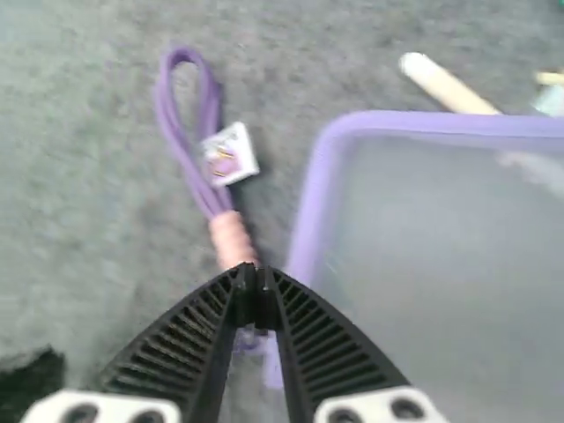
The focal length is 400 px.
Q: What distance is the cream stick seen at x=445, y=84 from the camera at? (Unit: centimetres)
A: About 19.9 centimetres.
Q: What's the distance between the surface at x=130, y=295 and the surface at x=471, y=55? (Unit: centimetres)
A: Best guess: 21.1 centimetres.
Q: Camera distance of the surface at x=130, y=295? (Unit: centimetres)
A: Around 20.6 centimetres.
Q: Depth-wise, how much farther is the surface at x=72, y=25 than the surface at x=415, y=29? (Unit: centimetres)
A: Estimated 7.1 centimetres.
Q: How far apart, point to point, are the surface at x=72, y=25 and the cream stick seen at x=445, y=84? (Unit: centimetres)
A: Best guess: 25.3 centimetres.
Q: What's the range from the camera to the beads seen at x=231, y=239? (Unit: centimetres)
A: 19.2 centimetres, roughly.
